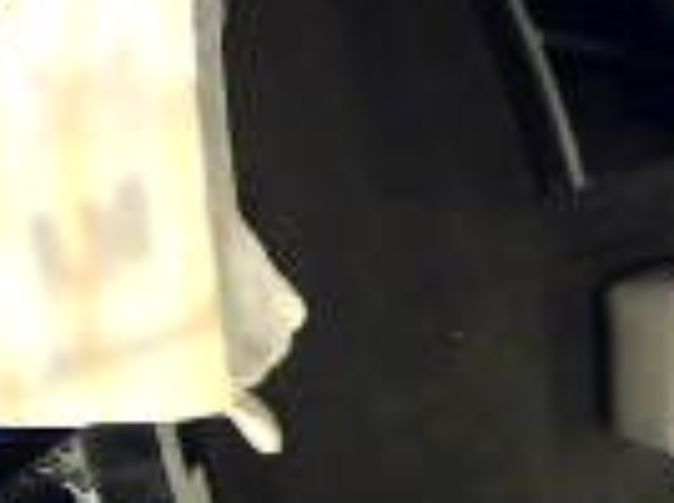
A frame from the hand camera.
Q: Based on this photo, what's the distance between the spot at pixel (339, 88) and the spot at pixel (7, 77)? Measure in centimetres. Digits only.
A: 84.2
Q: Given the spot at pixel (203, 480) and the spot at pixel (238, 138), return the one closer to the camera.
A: spot at pixel (203, 480)
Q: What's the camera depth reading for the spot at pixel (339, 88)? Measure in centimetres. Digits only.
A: 94.0
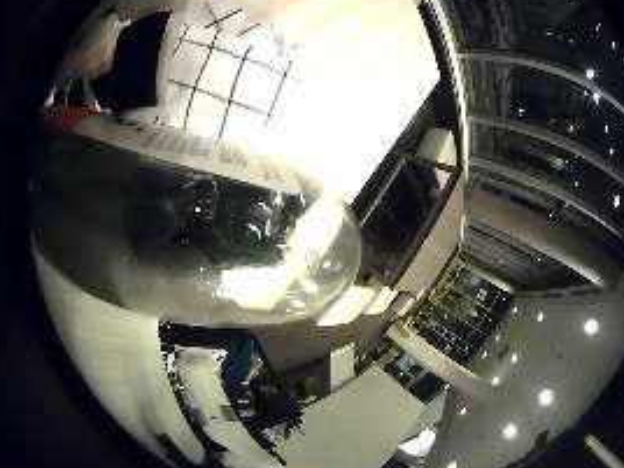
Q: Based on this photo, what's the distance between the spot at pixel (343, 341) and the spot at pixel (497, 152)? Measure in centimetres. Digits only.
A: 390.7
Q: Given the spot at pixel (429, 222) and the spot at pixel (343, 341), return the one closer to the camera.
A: spot at pixel (429, 222)
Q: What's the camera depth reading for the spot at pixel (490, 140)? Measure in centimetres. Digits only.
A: 141.3
